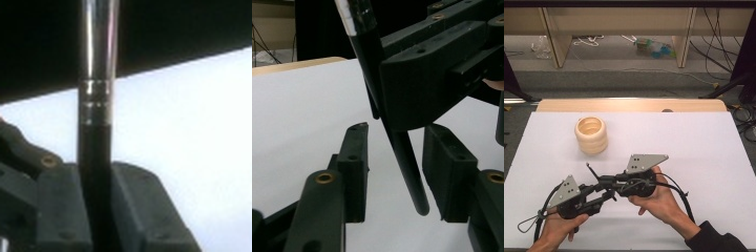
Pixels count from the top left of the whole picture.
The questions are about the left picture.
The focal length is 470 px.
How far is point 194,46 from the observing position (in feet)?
3.56

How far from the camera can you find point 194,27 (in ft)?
3.49

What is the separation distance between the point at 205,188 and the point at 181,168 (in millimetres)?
27

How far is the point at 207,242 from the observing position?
0.29m

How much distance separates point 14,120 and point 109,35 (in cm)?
34.8

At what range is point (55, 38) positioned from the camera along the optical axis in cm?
90.6

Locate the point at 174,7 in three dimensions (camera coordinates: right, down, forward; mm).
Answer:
(94, -240, 1017)

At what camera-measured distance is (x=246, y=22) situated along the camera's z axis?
1.13 metres

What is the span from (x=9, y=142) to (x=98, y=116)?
79 mm

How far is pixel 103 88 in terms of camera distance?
0.283 feet

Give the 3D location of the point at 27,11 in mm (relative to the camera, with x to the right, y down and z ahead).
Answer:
(-180, -206, 859)

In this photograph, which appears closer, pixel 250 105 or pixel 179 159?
pixel 179 159

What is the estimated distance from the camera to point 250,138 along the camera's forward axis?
38.4 centimetres

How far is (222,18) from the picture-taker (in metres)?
1.09

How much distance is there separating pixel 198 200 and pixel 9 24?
63.5cm

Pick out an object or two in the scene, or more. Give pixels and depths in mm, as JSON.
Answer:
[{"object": "black makeup brush", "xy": [94, 72], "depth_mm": 86}]
